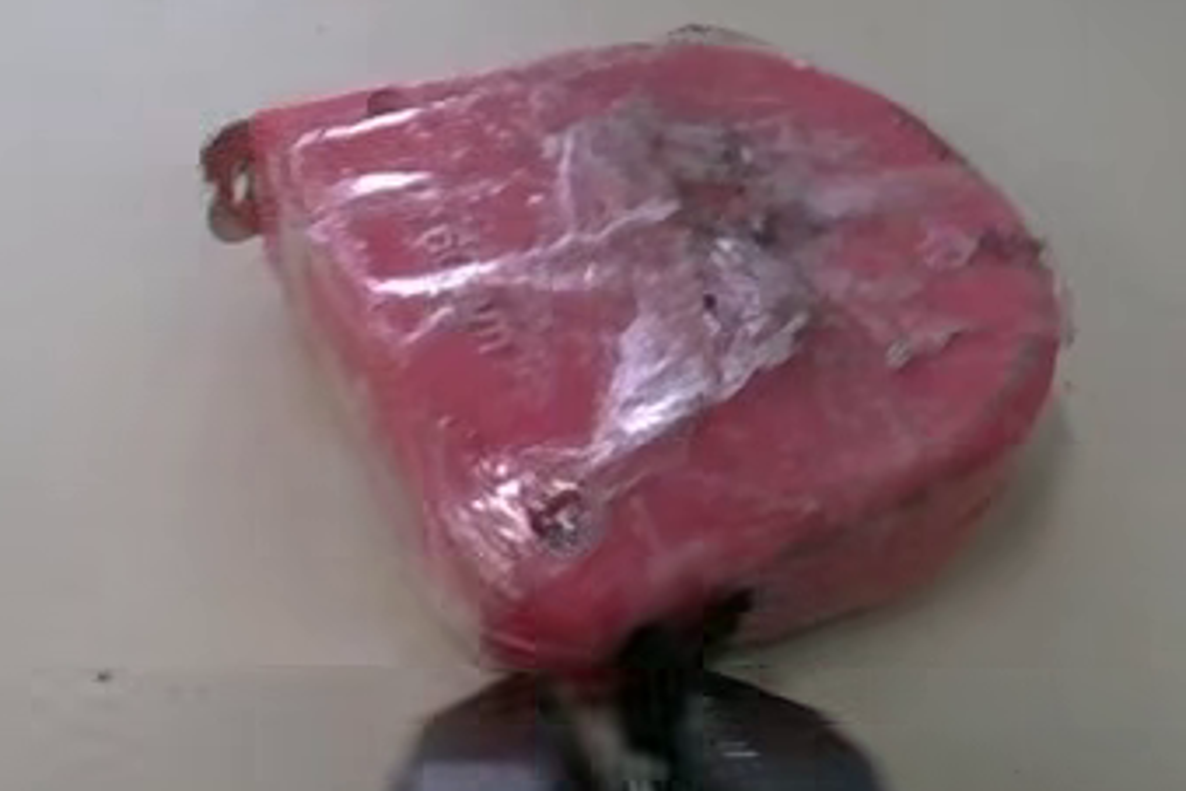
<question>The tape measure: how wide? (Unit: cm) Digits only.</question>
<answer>5.2</answer>
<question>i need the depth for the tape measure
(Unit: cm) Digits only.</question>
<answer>9.5</answer>
